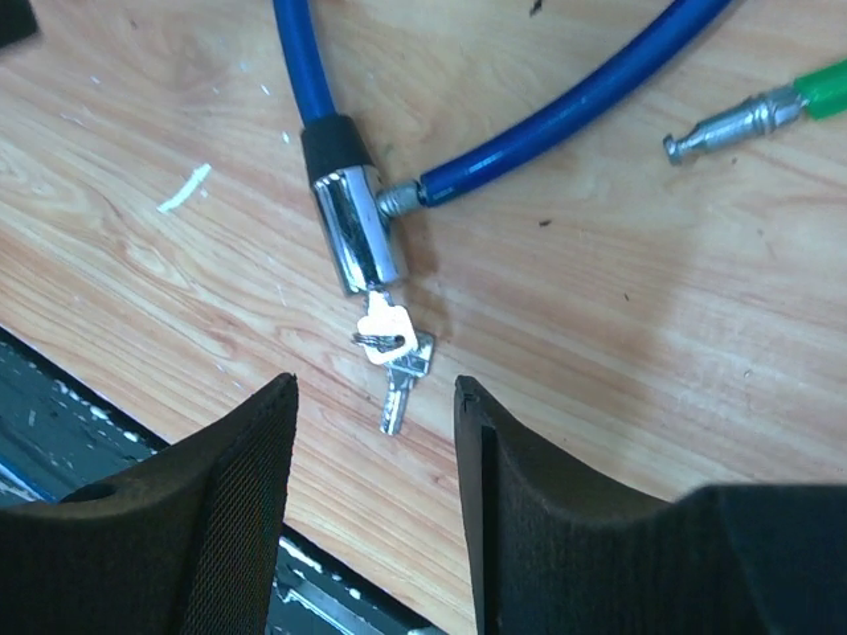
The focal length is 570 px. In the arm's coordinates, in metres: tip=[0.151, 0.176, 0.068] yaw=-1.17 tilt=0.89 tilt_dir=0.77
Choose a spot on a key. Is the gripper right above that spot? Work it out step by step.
Key: at (406, 369)
Spot straight below the gripper: (448, 361)
Gap right in the picture ≈ -0.015 m
Gap up in the picture ≈ -0.004 m
Picture right, in the arm's axes = (cos(yaw), sin(yaw)) = (cos(-1.17), sin(-1.17)) = (0.390, -0.921)
Picture up, in the arm's axes = (-sin(yaw), cos(yaw)) = (0.921, 0.390)
Move = gap right * picture right + gap up * picture up = -0.015 * (0.390, -0.921) + (-0.004) * (0.921, 0.390) = (-0.010, 0.012) m
Target = tip + move = (0.151, 0.176) + (-0.010, 0.012) = (0.141, 0.188) m
Distance to move = sqrt((-0.010)^2 + 0.012^2) = 0.016 m
Lined up (within 0.02 m)? 0.016 < 0.02, so yes
